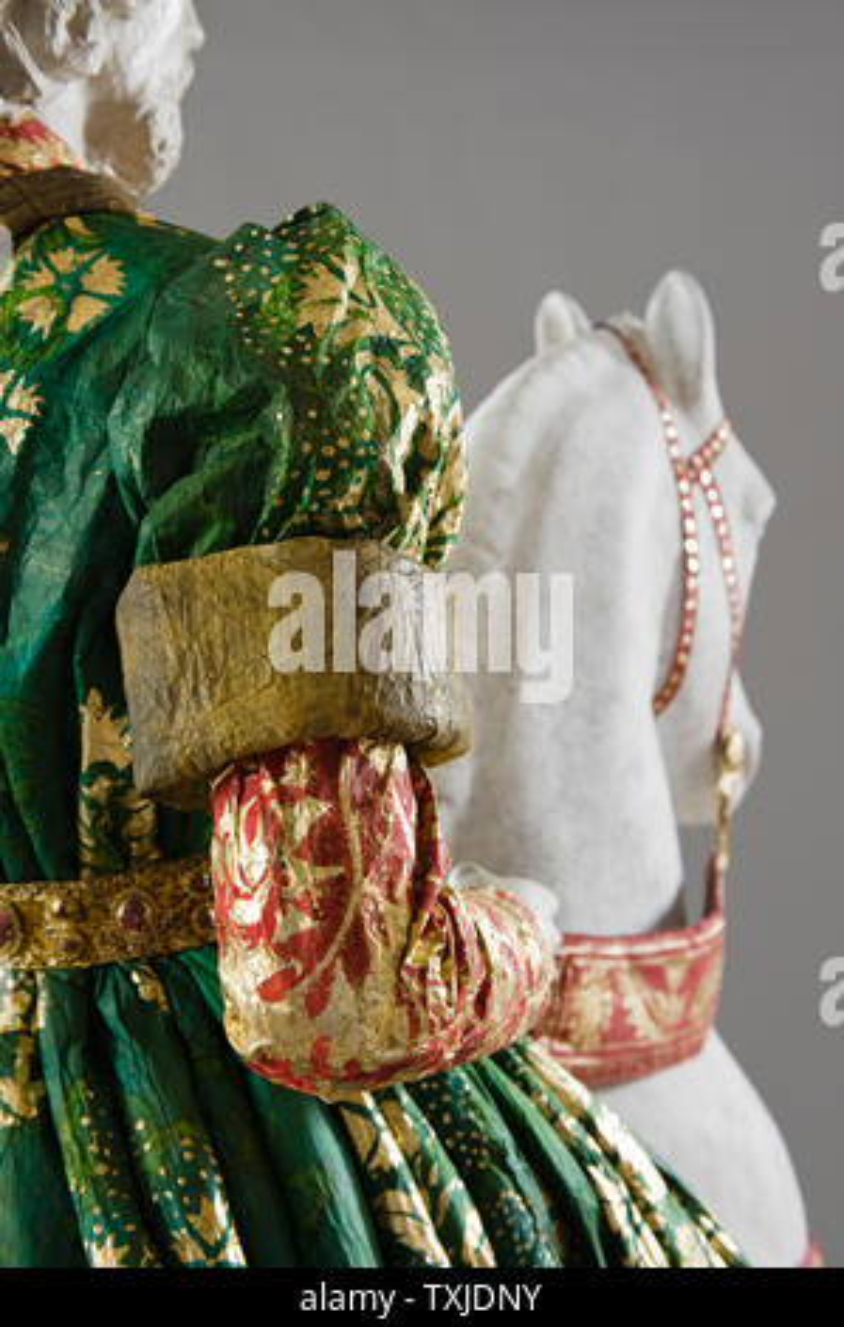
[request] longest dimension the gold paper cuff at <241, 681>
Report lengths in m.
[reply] 0.17m or so.
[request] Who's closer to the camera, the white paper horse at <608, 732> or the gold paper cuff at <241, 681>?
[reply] The gold paper cuff is in front.
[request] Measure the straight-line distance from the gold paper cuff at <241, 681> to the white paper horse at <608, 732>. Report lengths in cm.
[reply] I get 99cm.
